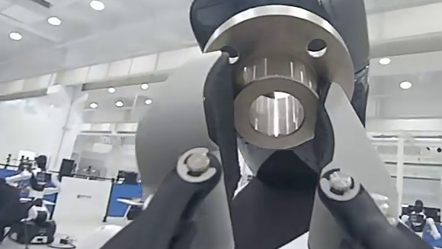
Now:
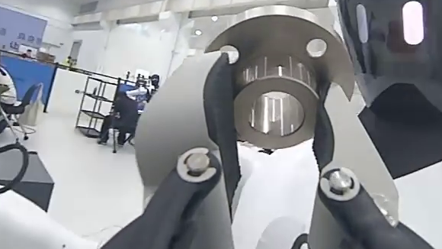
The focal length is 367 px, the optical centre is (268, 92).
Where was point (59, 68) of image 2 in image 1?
out of view
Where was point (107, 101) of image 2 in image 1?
out of view
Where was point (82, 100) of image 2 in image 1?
out of view
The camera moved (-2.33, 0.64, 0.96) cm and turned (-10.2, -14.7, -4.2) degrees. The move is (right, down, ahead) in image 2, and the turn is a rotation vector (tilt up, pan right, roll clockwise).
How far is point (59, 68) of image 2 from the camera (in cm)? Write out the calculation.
In image 1: out of view, so can't triangulate
Estimated depth ≈ 655.8 cm
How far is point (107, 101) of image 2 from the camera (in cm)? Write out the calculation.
In image 1: out of view, so can't triangulate
Estimated depth ≈ 630.6 cm
